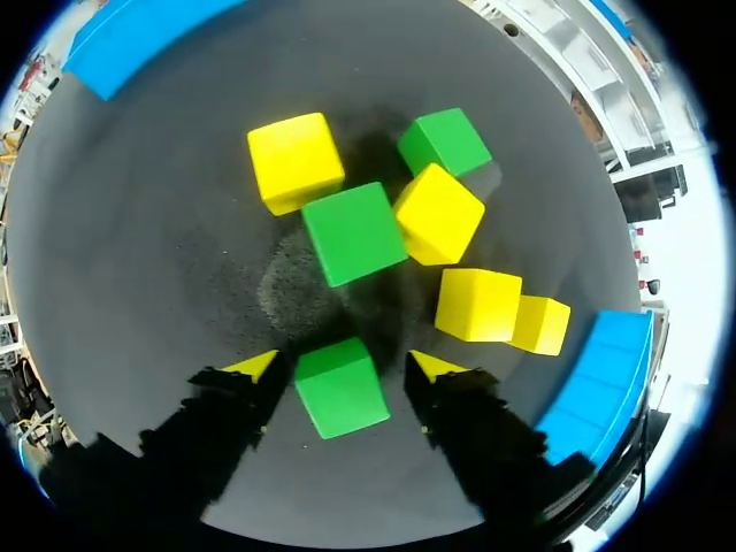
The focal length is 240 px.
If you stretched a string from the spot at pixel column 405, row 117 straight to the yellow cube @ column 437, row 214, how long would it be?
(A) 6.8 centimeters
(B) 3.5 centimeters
A
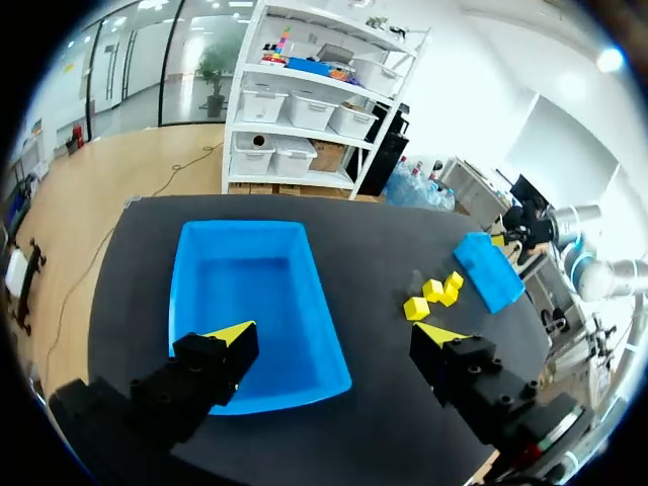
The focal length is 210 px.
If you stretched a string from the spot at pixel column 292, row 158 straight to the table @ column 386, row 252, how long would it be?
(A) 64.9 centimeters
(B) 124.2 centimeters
B
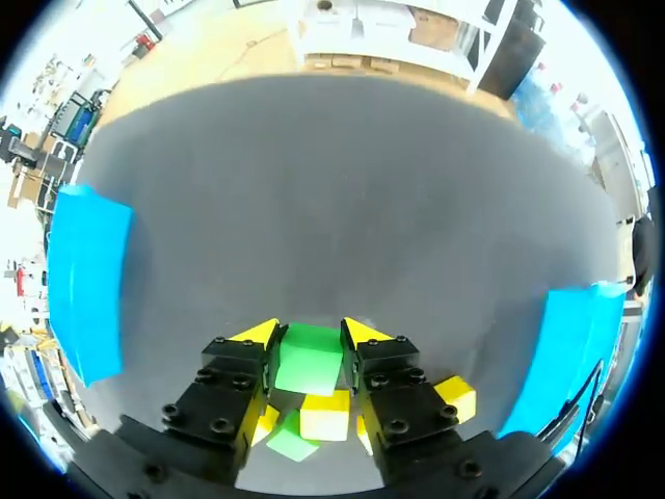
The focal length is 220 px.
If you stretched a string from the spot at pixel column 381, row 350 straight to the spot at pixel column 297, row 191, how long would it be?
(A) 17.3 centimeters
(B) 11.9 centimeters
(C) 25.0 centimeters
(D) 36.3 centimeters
B
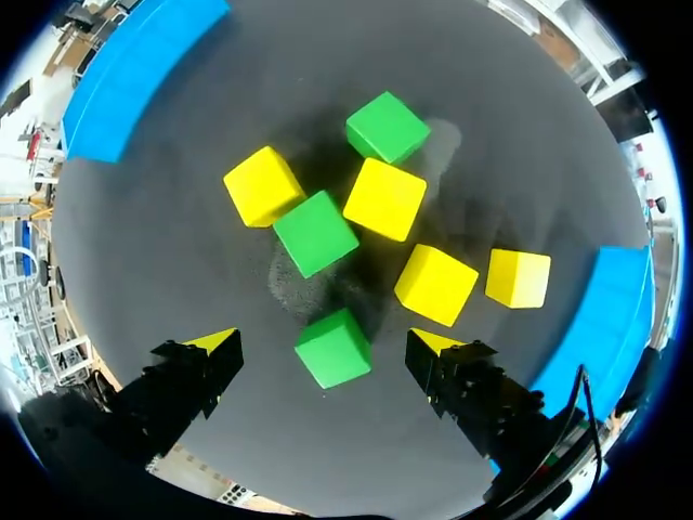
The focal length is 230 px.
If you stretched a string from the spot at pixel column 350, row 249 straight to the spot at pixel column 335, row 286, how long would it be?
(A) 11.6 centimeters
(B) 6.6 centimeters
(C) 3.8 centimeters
C
